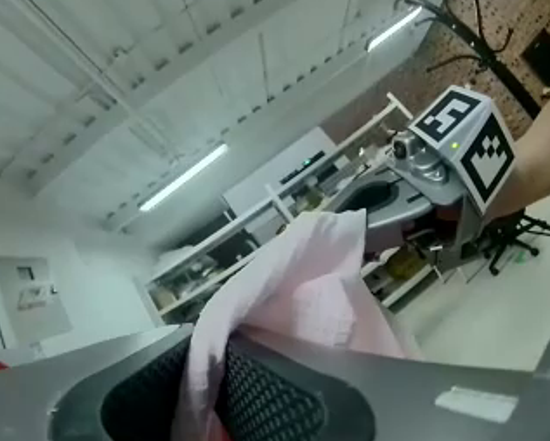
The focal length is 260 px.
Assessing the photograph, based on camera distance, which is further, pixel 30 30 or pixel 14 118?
pixel 14 118

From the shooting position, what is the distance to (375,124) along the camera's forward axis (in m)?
3.299

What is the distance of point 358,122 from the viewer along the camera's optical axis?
215.45 inches

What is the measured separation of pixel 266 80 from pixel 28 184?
262.8 cm

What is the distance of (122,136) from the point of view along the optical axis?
1944 mm

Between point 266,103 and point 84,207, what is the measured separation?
257.7 centimetres

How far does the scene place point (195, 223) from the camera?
13.565ft

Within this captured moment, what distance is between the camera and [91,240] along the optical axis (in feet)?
7.719

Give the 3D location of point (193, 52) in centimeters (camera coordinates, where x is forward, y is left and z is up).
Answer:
(163.1, 54.0, 124.0)

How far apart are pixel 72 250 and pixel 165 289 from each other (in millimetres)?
1419

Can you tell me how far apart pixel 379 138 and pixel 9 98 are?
401.1 cm

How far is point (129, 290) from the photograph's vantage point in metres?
2.565

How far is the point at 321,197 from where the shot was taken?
3.131m

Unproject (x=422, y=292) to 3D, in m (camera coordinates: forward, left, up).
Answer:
(2.850, -1.613, -0.783)

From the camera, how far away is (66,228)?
196.8cm

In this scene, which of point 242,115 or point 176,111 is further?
point 242,115

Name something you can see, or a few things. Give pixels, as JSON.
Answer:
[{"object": "pink cloth", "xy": [281, 302]}]

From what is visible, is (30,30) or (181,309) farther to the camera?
(181,309)
